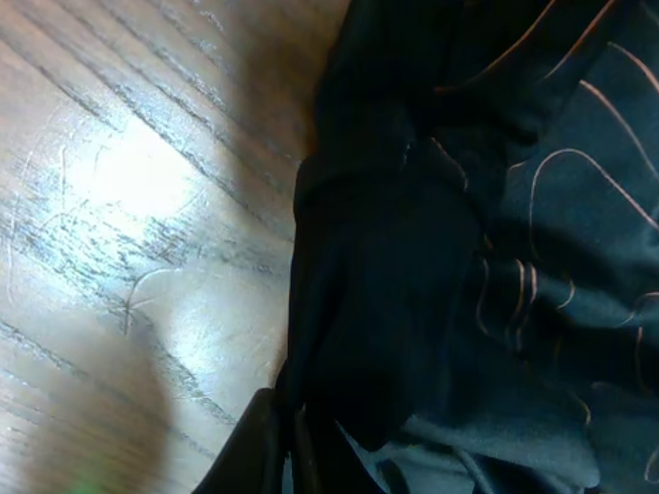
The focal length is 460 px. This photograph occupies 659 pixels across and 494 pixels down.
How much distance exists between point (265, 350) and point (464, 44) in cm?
10.6

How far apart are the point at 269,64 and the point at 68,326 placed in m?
0.10

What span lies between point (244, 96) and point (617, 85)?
0.10 m

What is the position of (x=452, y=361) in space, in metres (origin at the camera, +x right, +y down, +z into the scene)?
(0.040, 0.037, 0.153)

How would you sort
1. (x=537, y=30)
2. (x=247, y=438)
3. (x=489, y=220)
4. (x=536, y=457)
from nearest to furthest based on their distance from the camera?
(x=247, y=438)
(x=537, y=30)
(x=489, y=220)
(x=536, y=457)

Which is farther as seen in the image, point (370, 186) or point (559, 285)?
point (559, 285)

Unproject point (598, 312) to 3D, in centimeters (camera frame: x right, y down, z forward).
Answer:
(8.7, 2.1, 15.7)

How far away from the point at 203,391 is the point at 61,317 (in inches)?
2.04

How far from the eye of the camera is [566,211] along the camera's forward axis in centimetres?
14.2

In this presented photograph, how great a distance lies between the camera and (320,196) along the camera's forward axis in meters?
0.13

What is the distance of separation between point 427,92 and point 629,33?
53mm

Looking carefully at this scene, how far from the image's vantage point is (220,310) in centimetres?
14.1

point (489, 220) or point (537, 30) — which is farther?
point (489, 220)

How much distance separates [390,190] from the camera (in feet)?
0.42

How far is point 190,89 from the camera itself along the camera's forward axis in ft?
0.38

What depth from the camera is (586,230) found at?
0.476 feet

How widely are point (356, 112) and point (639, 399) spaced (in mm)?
147

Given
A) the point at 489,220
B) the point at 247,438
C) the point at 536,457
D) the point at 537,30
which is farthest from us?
the point at 536,457

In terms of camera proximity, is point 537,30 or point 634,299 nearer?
point 537,30

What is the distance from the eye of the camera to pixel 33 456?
0.509 ft

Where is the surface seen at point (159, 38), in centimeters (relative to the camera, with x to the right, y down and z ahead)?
(-4.1, -5.1, 10.8)

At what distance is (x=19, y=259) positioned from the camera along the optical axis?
0.411ft

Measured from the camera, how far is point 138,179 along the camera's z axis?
0.12 meters
